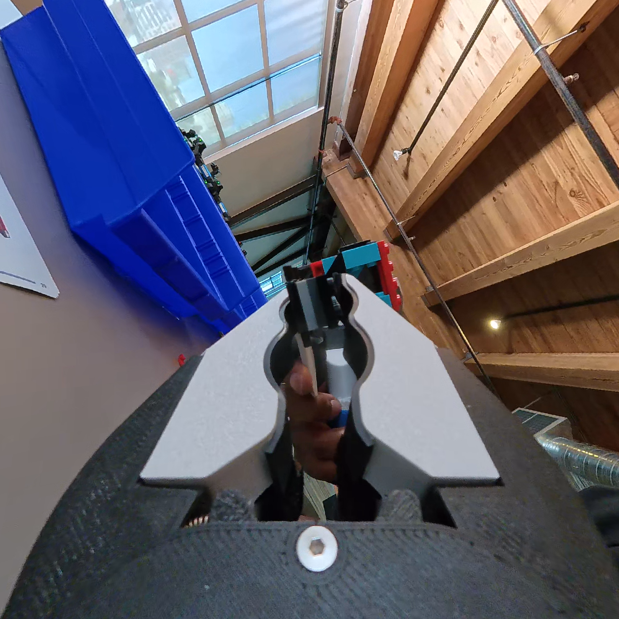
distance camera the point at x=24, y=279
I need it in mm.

168 millimetres

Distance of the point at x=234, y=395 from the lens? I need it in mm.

81 millimetres

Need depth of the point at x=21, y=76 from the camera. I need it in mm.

311 millimetres

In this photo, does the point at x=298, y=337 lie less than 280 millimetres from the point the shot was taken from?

yep

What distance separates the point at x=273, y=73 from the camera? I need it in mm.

3745 millimetres

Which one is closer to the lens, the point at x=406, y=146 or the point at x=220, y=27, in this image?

the point at x=220, y=27

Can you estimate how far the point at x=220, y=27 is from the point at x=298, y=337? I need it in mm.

3816 millimetres

